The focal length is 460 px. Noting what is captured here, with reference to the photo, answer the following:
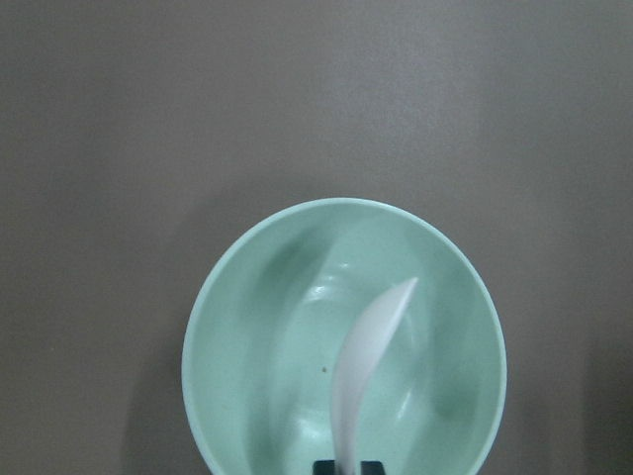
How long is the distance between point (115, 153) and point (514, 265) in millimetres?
232

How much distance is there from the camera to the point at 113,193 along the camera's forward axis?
234 millimetres

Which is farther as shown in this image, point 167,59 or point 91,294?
point 167,59

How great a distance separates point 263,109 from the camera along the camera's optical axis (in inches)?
10.27

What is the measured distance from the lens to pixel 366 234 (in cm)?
21.6

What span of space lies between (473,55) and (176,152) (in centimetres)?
19.9

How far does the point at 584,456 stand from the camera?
0.26 meters

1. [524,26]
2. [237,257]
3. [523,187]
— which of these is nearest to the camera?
[237,257]

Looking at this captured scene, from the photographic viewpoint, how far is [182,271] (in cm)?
23.2

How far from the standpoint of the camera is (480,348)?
0.21 meters

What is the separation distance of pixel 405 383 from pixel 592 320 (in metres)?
0.13

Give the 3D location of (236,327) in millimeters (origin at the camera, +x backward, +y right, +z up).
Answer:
(-212, -37, -40)

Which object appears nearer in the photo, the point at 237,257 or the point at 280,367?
the point at 237,257

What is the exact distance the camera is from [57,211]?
0.23 metres

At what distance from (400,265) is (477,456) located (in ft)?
0.29

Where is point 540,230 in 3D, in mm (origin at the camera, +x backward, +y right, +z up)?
(-282, 137, 6)

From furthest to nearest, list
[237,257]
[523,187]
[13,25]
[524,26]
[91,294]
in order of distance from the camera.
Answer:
[524,26] → [523,187] → [13,25] → [91,294] → [237,257]

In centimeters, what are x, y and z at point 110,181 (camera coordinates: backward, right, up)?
(-23.5, -10.5, 3.0)

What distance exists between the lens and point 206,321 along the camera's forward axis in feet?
0.62

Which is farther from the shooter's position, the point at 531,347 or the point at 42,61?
the point at 531,347

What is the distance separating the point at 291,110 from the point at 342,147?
0.120 ft

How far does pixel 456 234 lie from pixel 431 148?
5.4cm

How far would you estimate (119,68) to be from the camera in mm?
249
